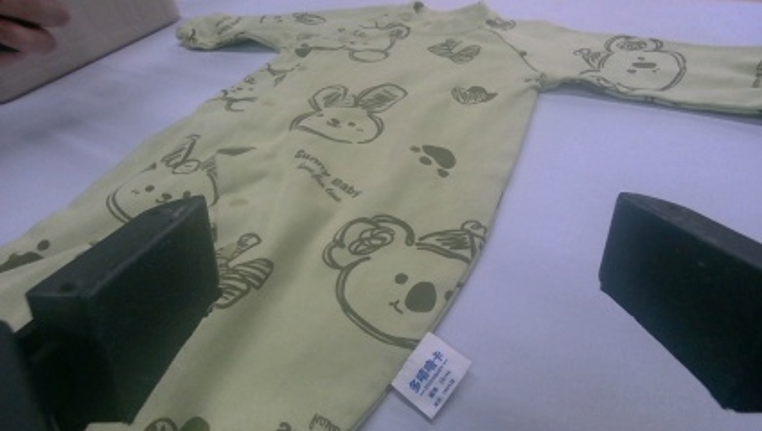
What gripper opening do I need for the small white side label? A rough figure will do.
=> approx. 2 centimeters
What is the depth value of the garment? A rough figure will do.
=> approx. 25 centimeters
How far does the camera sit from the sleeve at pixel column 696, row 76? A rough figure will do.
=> approx. 27 centimeters
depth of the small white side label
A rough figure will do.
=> approx. 15 centimeters
